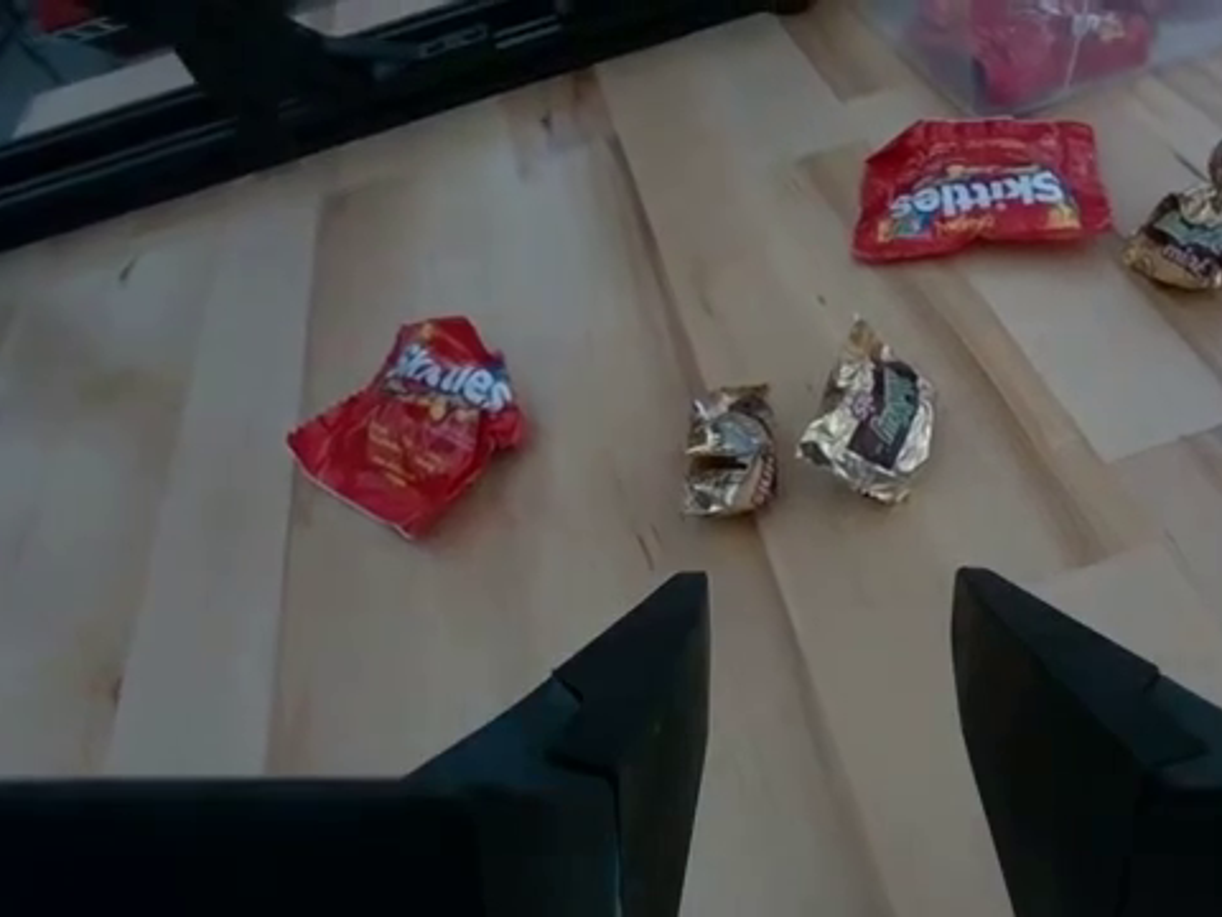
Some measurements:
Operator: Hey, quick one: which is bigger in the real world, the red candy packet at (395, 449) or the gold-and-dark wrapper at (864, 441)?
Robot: red candy packet
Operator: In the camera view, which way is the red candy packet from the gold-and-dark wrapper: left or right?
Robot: left
